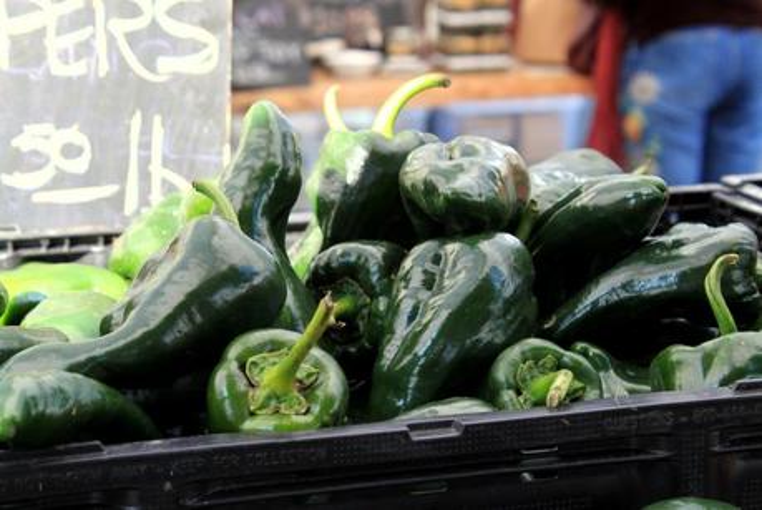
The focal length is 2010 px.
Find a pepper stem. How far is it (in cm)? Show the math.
Position in the image: (299, 351)
Edge pixels: (269, 392), (332, 301)
Span in pixels = √((332 - 269)² + (392 - 301)²) = 111 px
Physical span ≈ 4.7 cm
Depth = focal length · physical span / span in pixels = 2010 · 4.7 / 111 = 85.1 cm
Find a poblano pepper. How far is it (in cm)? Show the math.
Position in the image: (269, 196)
Edge pixels: (254, 103), (294, 329)
Span in pixels = √((294 - 254)² + (329 - 103)²) = 230 px
Physical span ≈ 11.7 cm
Depth = focal length · physical span / span in pixels = 2010 · 11.7 / 230 = 102.2 cm
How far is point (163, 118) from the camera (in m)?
1.23
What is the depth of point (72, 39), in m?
1.21
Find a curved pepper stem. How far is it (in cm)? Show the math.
Position in the image: (718, 293)
Edge pixels: (719, 256), (722, 334)
Span in pixels = √((722 - 719)² + (334 - 256)²) = 78 px
Physical span ≈ 3.7 cm
Depth = focal length · physical span / span in pixels = 2010 · 3.7 / 78 = 95.3 cm
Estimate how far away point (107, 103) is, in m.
1.23
